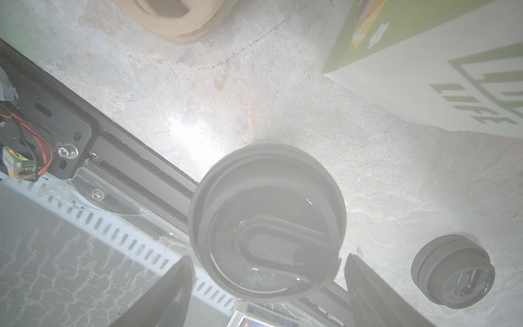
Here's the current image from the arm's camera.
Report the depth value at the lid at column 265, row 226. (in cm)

~9.1 centimeters

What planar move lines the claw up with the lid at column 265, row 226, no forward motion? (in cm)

Left: 0.0 centimeters and up: 2.0 centimeters

